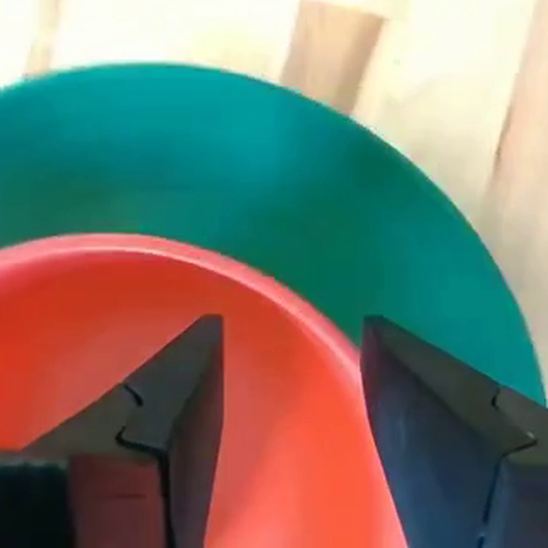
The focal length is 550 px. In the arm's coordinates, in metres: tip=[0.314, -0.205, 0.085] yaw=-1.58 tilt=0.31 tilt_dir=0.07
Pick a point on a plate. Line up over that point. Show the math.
Plate: at (129, 139)
Spot straight below the gripper: (287, 290)
Offset right in the image ≈ -0.052 m
Offset up in the image ≈ 0.053 m
Image right, in the arm's axes = (cos(yaw), sin(yaw)) = (cos(-1.58), sin(-1.58)) = (-0.009, -1.000)
Image up, in the arm's axes = (-sin(yaw), cos(yaw)) = (1.000, -0.009)
Move = offset right · image right + offset up · image up = -0.052 · (-0.009, -1.000) + 0.053 · (1.000, -0.009) = (0.053, 0.052) m
Target = tip + move = (0.314, -0.205) + (0.053, 0.052) = (0.367, -0.153) m
Length of the move = √(0.053² + 0.052²) = 0.074 m
Lined up to begin with (within 0.02 m)? 0.074 ≥ 0.02, so no
